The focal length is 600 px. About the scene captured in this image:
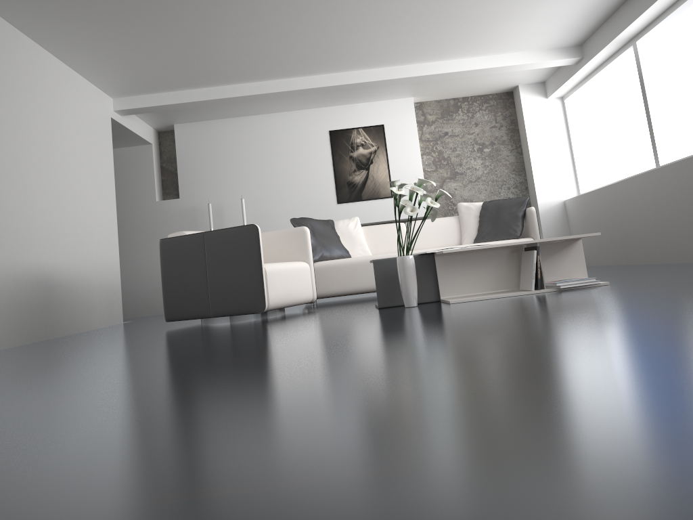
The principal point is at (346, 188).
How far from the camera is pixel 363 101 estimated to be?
8037 mm

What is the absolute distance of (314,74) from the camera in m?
6.72

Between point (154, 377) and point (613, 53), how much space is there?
20.2 feet

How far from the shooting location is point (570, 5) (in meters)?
5.63

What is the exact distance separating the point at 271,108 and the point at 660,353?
6.93 m

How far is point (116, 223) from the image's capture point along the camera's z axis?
644cm

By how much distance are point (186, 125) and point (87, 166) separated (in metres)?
2.31

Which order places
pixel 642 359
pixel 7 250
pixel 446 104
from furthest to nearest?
pixel 446 104, pixel 7 250, pixel 642 359

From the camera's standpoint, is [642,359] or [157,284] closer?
[642,359]

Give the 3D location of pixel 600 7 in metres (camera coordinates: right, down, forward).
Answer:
(2.46, -1.75, 5.76)

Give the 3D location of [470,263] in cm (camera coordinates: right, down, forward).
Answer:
(80, 48, 384)

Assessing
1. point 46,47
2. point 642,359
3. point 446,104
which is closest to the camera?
point 642,359

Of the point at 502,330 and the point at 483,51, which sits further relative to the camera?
the point at 483,51

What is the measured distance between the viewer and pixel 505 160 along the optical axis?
824cm

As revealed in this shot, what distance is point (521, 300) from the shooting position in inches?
125

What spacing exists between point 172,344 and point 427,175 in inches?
226

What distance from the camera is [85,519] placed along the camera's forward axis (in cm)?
69

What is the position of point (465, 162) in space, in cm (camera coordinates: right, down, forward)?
(164, -36, 824)

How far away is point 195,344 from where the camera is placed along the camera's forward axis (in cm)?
276

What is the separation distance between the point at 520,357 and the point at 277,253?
3532 millimetres

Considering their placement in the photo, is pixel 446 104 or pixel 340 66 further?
pixel 446 104

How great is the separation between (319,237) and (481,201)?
3.35 meters

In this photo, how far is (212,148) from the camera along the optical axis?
26.3 ft
